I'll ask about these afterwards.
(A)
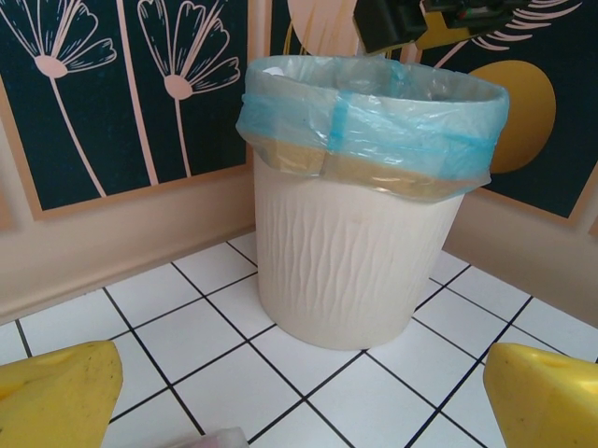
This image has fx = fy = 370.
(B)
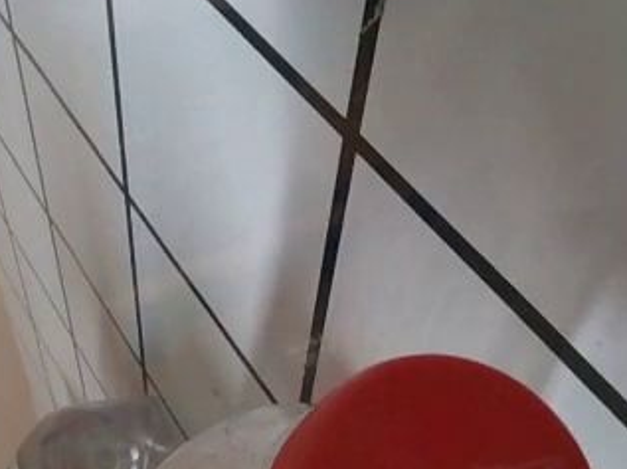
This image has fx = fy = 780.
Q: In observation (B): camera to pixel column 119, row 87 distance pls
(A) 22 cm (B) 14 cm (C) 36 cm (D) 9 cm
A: (A)
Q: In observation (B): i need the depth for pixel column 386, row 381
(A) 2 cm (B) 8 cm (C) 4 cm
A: (B)
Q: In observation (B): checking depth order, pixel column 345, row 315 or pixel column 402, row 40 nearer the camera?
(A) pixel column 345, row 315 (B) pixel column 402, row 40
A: (B)
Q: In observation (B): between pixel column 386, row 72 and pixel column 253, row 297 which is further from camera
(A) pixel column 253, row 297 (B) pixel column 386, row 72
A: (A)
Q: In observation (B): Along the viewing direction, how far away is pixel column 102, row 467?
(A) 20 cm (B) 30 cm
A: (B)
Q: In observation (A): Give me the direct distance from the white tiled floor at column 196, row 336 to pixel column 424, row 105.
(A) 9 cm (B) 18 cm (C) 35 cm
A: (C)
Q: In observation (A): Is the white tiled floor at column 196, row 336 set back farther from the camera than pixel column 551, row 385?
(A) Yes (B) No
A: (A)
